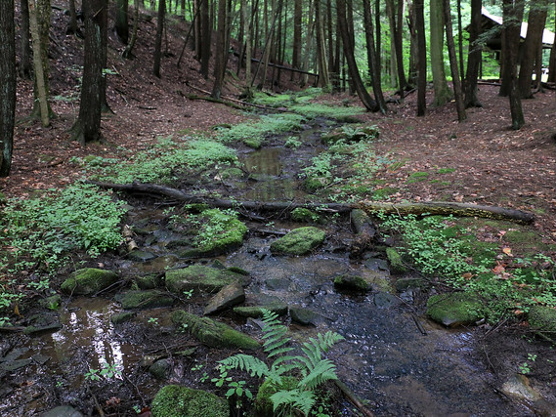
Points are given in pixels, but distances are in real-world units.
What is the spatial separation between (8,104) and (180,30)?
2764cm

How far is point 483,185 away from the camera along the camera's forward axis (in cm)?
732

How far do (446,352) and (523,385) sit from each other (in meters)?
0.71

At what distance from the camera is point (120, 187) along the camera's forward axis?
8242mm

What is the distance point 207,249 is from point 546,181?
21.6 ft

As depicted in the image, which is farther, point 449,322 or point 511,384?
point 449,322

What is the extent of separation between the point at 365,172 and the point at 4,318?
7980mm

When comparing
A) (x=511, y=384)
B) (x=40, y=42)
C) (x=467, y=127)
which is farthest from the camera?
(x=467, y=127)

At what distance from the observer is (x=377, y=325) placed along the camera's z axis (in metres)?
4.33

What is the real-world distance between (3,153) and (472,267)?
28.6 ft

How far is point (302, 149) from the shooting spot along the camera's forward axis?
13.9 meters

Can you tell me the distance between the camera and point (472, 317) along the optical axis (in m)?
4.23

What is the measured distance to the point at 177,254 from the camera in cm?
614

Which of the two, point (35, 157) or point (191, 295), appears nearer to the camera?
point (191, 295)

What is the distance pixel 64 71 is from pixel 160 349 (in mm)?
14965

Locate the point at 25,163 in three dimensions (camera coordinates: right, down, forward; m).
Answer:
(-5.79, -1.03, 8.56)

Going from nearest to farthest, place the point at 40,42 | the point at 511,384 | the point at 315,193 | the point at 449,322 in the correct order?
the point at 511,384, the point at 449,322, the point at 315,193, the point at 40,42

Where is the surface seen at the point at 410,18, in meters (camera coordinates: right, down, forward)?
(7.03, -10.07, 19.35)

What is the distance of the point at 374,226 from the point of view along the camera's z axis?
6.69 m

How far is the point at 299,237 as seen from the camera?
21.1 feet

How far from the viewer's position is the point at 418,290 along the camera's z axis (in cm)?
495

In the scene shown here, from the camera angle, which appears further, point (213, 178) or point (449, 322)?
point (213, 178)

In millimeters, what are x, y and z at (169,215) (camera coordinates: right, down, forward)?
(-2212, 140, 7563)
